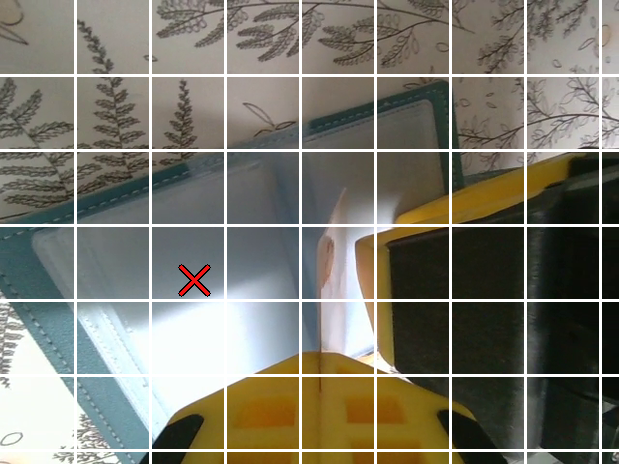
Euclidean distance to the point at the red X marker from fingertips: 2.4 inches.
